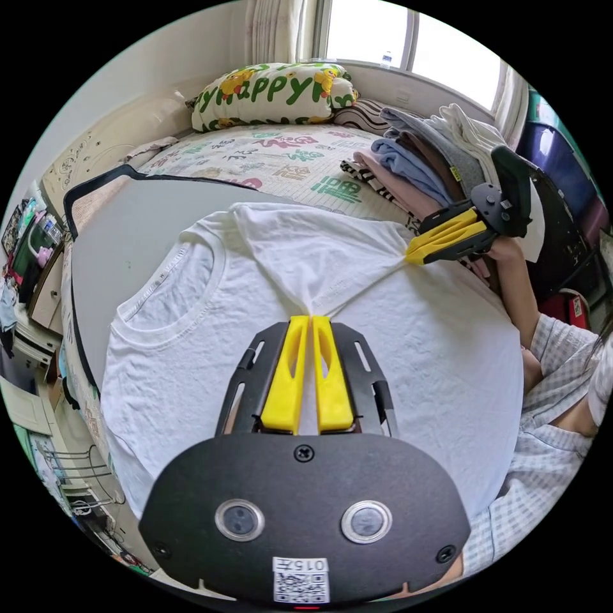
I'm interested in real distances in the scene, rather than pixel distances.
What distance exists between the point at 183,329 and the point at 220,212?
0.185 m

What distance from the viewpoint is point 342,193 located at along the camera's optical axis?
0.317m

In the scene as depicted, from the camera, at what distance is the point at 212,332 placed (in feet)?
0.597

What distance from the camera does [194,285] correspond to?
0.672 ft

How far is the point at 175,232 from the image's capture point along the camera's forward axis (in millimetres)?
250

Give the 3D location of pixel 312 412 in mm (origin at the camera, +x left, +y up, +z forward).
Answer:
(-2, -97, 160)

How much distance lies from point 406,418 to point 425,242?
0.710 ft

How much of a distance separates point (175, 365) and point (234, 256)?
156mm

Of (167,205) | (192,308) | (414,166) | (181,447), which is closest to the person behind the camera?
(181,447)

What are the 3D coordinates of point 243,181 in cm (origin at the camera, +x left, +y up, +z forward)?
(15.5, 30.8, 33.7)

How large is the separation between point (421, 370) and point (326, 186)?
14.83 inches

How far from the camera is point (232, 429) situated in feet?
0.184

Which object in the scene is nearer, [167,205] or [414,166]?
[414,166]

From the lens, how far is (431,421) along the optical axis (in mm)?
156

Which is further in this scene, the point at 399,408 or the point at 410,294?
the point at 410,294

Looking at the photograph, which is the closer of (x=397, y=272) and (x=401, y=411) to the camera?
(x=401, y=411)

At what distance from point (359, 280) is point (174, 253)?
0.900ft

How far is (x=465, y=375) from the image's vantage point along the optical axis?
0.178m

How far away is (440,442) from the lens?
0.144 m

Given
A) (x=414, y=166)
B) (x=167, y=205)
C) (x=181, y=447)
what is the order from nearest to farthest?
(x=181, y=447) → (x=414, y=166) → (x=167, y=205)

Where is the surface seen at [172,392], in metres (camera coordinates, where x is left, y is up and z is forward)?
(0.151, -0.087, 0.152)

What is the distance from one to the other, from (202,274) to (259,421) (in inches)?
8.49

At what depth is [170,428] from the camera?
13.5 cm
